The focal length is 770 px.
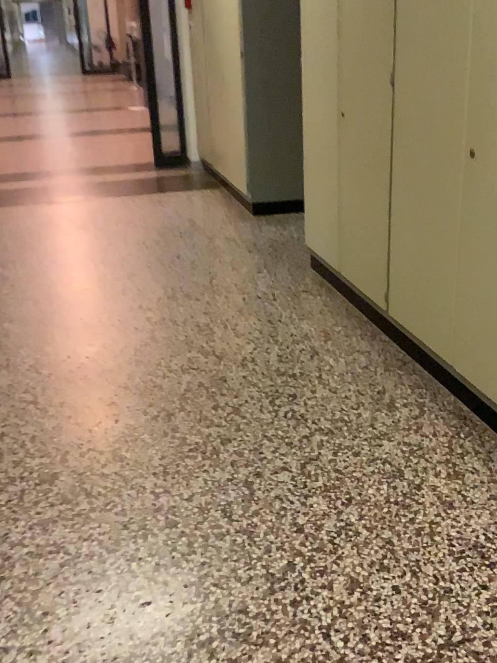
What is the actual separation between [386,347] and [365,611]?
1.62m

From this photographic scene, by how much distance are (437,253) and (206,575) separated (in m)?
1.47

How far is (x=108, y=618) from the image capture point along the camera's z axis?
1999 mm

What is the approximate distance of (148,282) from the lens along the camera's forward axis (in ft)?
14.5

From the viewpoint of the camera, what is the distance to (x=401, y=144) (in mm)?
3044

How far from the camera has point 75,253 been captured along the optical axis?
16.3ft

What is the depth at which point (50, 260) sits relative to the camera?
15.9ft

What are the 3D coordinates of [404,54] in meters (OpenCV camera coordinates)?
(0.60, -1.06, 2.90)

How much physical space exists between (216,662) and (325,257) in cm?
268

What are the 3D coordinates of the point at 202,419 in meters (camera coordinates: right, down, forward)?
(-0.17, 0.34, 2.94)

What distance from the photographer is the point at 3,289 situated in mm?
4404

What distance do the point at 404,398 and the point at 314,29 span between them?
6.46 ft

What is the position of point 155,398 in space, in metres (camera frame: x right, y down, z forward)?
(-0.37, 0.27, 3.11)

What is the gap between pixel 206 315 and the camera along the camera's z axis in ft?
12.9

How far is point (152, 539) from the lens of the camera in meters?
2.30

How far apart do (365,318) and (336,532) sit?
163 centimetres

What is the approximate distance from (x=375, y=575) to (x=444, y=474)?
1.77 feet

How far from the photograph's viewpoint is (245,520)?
92.6 inches
